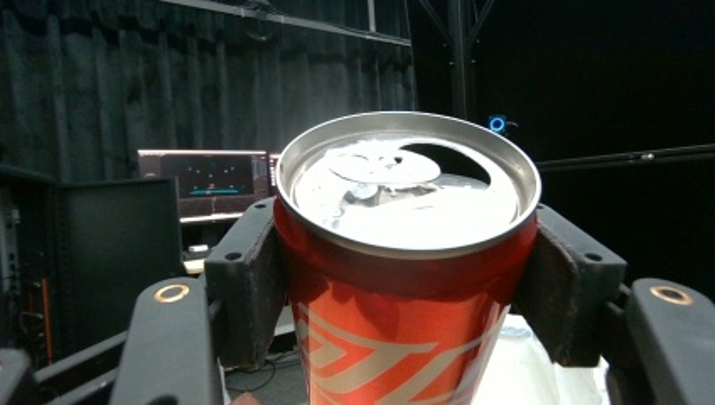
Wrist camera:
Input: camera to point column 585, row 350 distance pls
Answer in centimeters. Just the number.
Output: 7.4
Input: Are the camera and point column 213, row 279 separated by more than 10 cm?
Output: Nope
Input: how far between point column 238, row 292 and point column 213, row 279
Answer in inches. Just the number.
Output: 0.2
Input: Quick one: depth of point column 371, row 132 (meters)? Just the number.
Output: 0.120
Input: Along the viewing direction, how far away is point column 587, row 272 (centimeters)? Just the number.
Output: 6.9
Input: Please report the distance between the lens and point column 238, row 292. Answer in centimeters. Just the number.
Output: 7.2
